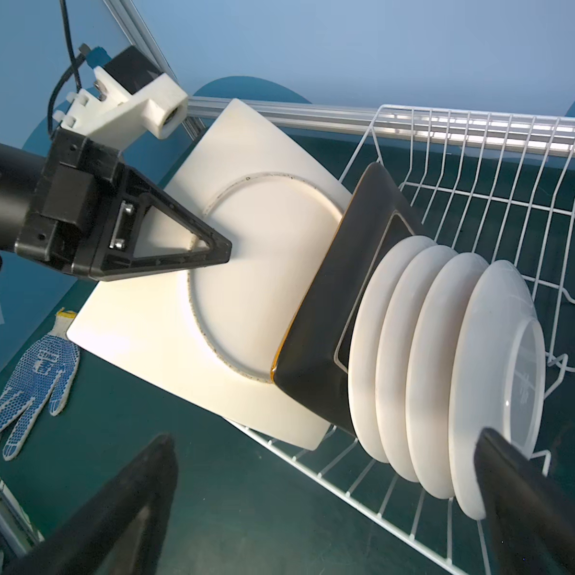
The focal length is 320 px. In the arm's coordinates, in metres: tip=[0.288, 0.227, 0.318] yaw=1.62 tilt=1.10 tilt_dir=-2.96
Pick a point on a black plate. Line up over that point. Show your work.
Black plate: at (381, 220)
Spot straight below the gripper: (388, 490)
Offset right in the picture ≈ 0.031 m, after correcting for the viewing angle (in raw pixels, the point is left of the landing spot)
Offset up in the picture ≈ 0.174 m
Picture right, in the arm's axes = (cos(yaw), sin(yaw)) = (cos(1.62), sin(1.62)) = (-0.049, 0.999)
Picture up, in the arm's axes = (-sin(yaw), cos(yaw)) = (-0.999, -0.049)
Move = offset right × picture right + offset up × picture up = 0.031 × (-0.049, 0.999) + 0.174 × (-0.999, -0.049) = (-0.175, 0.022) m
New position = tip + move = (0.288, 0.227) + (-0.175, 0.022) = (0.113, 0.249) m
Distance to move = √((-0.175)² + 0.022²) = 0.176 m
Lined up before moving (within 0.02 m)? 0.176 ≥ 0.02, so no
